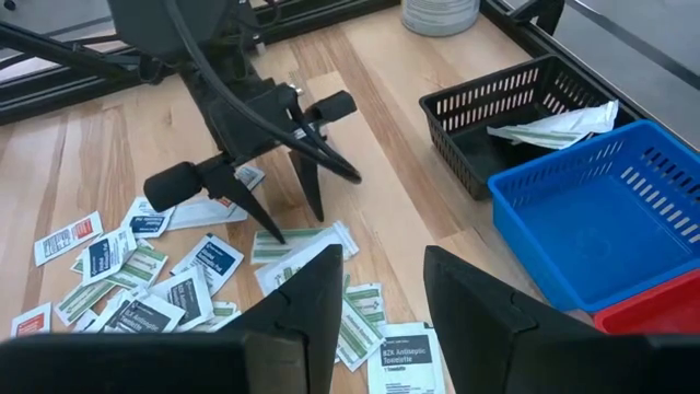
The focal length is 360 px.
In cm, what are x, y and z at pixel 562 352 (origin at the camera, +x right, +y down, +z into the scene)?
(2.9, 2.1, 4.7)

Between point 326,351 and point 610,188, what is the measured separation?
1.127 ft

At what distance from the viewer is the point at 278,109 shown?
0.247 meters

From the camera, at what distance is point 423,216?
327mm

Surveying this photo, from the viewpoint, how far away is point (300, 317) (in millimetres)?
63

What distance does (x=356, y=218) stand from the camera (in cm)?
33.4

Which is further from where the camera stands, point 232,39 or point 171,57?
point 232,39

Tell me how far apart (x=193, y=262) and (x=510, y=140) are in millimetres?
332

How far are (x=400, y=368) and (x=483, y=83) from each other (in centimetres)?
27.0

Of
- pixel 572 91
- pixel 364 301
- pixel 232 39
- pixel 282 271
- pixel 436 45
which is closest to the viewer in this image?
pixel 232 39

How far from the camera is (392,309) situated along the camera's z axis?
0.931 ft

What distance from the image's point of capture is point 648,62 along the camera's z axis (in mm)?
1670

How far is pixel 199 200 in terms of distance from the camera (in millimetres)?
363

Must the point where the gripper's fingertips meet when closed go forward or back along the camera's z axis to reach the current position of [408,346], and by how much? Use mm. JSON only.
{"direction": "forward", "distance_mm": 156}

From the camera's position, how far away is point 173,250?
1.095 feet

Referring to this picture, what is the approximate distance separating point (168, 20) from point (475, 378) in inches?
8.75

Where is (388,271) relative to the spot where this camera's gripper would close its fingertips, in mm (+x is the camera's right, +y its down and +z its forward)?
(22, 45, 192)

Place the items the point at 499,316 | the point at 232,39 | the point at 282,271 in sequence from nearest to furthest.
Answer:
the point at 499,316
the point at 232,39
the point at 282,271

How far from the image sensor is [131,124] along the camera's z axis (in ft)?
1.459

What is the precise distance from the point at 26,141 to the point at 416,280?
0.511m

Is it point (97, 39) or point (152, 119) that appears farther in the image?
point (97, 39)

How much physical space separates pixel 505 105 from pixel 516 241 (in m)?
0.168

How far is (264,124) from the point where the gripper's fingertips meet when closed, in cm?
15.1

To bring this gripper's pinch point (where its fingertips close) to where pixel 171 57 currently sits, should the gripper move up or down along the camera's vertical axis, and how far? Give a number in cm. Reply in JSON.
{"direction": "up", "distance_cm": 9.8}

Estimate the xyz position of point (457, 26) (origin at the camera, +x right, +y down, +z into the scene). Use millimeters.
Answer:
(141, -225, 464)

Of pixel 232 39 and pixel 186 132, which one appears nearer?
pixel 232 39

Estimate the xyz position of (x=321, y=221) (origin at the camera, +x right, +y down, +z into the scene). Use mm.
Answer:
(-28, 23, 335)
